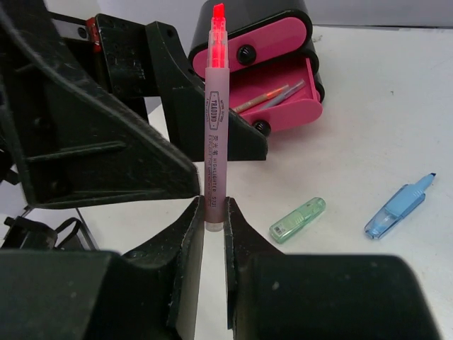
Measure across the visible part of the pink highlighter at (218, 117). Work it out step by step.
Physical span ≈ 1.1 cm
Opposite edges: (204, 117), (228, 117)
Span in pixels = 228 - 204 = 24 px
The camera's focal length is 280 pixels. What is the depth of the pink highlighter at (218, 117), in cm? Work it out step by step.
Depth = focal length * physical span / span in pixels = 280 * 1.1 / 24 = 12.8 cm
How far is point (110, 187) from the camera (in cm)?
12.7
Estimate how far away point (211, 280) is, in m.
0.382
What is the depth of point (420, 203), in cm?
33.1
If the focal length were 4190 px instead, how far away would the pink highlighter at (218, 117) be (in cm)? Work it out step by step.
Depth = focal length * physical span / span in pixels = 4190 * 1.1 / 24 = 192.0 cm
